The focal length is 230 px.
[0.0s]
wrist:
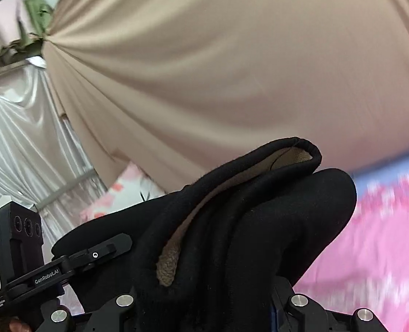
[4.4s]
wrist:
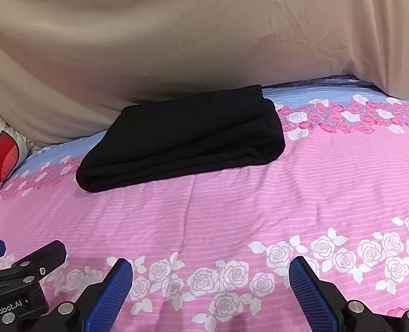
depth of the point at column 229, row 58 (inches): 14.7
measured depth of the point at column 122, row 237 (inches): 9.0
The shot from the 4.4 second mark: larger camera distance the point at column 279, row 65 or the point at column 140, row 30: point at column 279, row 65
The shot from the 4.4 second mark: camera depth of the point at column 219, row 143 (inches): 10.8
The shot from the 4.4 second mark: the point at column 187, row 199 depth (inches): 10.1
